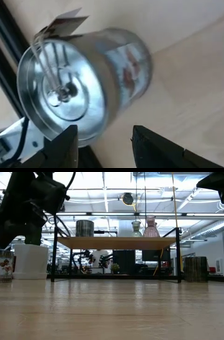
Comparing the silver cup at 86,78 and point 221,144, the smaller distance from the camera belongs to the silver cup at 86,78.
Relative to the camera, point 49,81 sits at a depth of one hundred thirty-seven millimetres.
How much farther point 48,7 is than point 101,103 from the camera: ninety-nine millimetres.
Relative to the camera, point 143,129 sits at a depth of ninety-nine millimetres.
